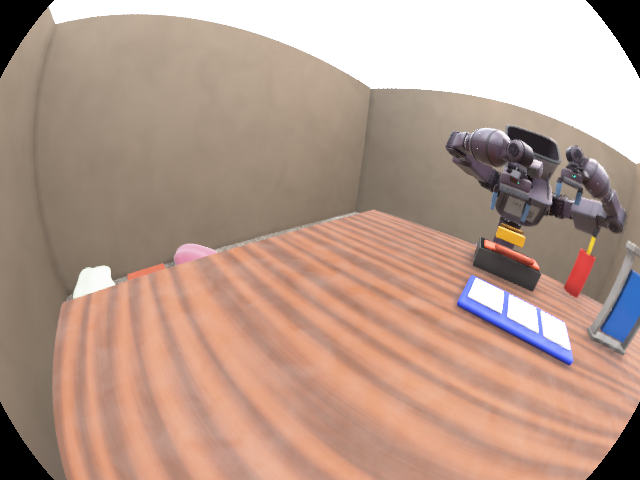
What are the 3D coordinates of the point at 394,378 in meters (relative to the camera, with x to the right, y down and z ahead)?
(0.082, 0.152, 0.194)

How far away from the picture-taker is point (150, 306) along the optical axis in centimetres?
23.7

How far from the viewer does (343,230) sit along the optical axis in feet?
1.979

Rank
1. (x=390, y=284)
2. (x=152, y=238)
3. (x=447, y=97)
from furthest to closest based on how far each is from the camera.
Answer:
1. (x=447, y=97)
2. (x=152, y=238)
3. (x=390, y=284)

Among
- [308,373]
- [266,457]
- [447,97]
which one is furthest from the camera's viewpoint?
[447,97]

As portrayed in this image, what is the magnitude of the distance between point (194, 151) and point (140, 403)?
73.34 inches

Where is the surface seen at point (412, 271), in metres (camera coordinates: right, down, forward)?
(0.194, 0.066, 0.422)

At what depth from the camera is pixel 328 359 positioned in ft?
0.713

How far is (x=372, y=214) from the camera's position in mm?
798

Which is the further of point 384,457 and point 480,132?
point 480,132

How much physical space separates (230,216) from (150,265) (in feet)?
3.008

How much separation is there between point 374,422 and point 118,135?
1954 mm

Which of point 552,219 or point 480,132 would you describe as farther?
point 552,219

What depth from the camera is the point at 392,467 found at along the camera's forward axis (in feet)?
0.330

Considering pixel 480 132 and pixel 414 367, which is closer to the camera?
pixel 414 367

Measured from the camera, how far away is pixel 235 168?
6.072 ft

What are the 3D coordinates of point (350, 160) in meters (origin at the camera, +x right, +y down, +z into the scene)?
(0.467, -1.217, 3.135)

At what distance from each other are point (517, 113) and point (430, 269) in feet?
10.093

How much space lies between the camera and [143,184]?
4.107ft

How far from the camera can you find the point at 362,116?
9.758 ft

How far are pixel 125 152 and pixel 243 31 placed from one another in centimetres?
149.0

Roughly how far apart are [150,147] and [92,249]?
941 mm

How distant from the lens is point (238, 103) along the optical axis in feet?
5.232
